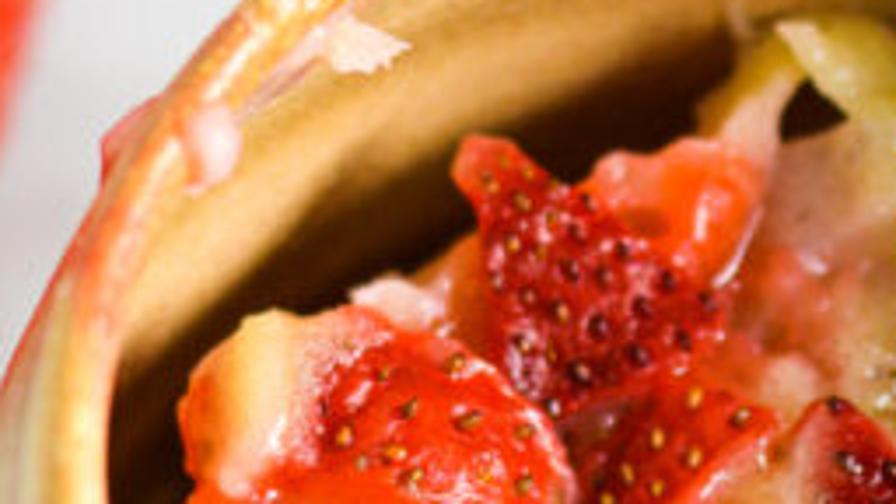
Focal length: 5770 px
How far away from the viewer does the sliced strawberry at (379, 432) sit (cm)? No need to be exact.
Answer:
It's 28 centimetres away.
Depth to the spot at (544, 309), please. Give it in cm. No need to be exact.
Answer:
I'd say 29 centimetres.
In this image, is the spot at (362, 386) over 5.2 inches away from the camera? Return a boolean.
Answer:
True
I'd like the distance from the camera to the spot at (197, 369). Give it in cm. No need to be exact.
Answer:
The depth is 29 centimetres.
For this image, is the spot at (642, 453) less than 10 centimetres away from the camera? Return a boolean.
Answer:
False
